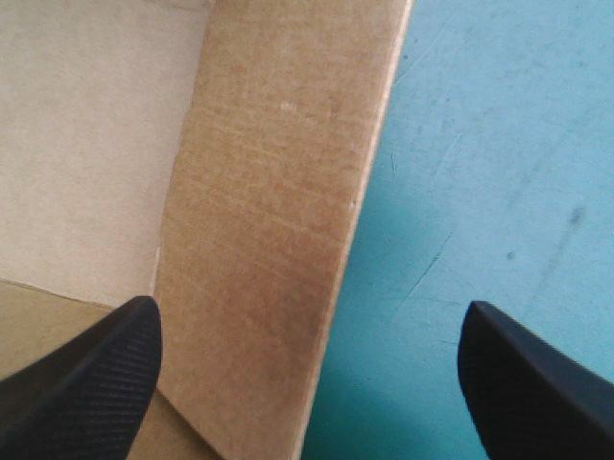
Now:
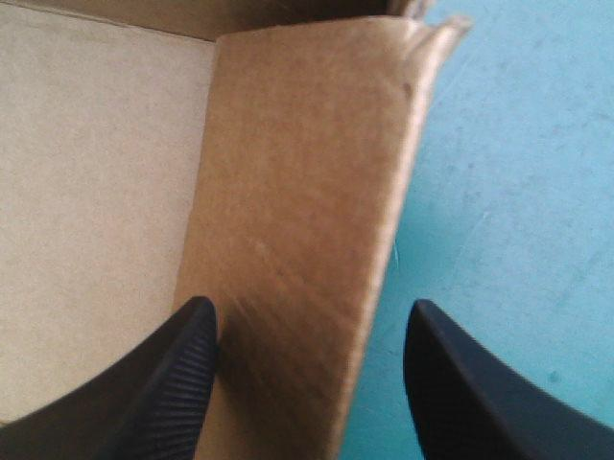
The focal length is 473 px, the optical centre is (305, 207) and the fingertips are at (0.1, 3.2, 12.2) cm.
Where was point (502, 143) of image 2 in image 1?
[469, 83]
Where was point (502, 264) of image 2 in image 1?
[471, 171]
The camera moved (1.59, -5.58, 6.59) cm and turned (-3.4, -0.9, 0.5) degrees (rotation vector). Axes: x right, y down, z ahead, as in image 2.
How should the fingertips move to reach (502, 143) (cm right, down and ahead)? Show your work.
Match in image 1: (469, 83)
Lens distortion: small
Corrected for the turn = (469, 83) rotated by (3.4, 0.9, -0.5) degrees = (479, 50)
Shift in y = 50 - 143 = -93 px
Pixels from centre = 50 - 207 = -157 px
Depth = (focal length * move down - pixels from centre * move ahead) / shift = (473 * (-5.58) - (-157) * 6.59) / (-93) = (-2639.34 - (-1034.63)) / (-93) = -1604.71 / (-93) = 17.3 cm
Right of the camera = (x - centre x) * depth / focal length = (502 - 305) * 17.3 / 473 = 7.2 cm
Down from the camera = (y - centre y) * depth / focal length = (143 - 207) * 17.3 / 473 = -2.3 cm
Offset = (right, down, depth) - fingertips = (7.2, -2.3, 17.3) - (0.1, 3.2, 12.2) = (7.1, -5.5, 5.1) cm
Between the fingers? no
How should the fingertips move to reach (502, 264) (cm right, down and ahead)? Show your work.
Match in image 1: (471, 171)
Lens distortion: small
Corrected for the turn = (471, 171) rotated by (3.4, 0.9, -0.5) degrees = (480, 141)
Shift in y = 141 - 264 = -123 px
Pixels from centre = 141 - 207 = -66 px
Depth = (focal length * move down - pixels from centre * move ahead) / shift = (473 * (-5.58) - (-66) * 6.59) / (-123) = (-2639.34 - (-434.94)) / (-123) = -2204.4 / (-123) = 17.9 cm
Right of the camera = (x - centre x) * depth / focal length = (502 - 305) * 17.9 / 473 = 7.5 cm
Down from the camera = (y - centre y) * depth / focal length = (264 - 207) * 17.9 / 473 = 2.2 cm
Offset = (right, down, depth) - fingertips = (7.5, 2.2, 17.9) - (0.1, 3.2, 12.2) = (7.4, -1.0, 5.7) cm
Between the fingers? no
